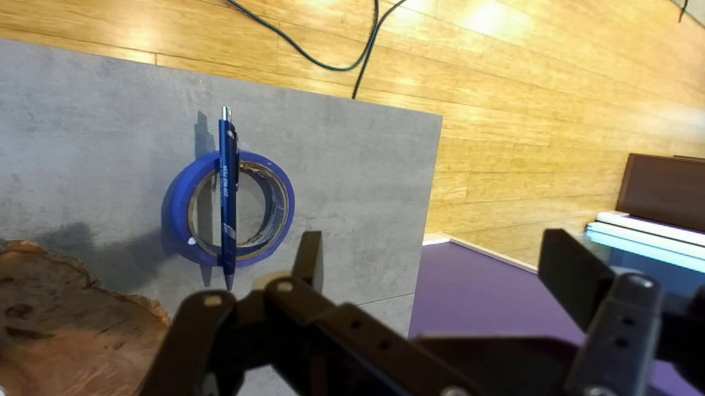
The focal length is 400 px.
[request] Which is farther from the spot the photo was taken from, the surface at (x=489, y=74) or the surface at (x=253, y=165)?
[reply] the surface at (x=489, y=74)
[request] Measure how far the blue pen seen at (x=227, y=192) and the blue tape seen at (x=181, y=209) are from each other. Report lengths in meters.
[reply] 0.04m
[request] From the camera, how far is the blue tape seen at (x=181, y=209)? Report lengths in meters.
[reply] 0.30m
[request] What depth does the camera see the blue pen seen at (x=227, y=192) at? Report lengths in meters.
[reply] 0.31m
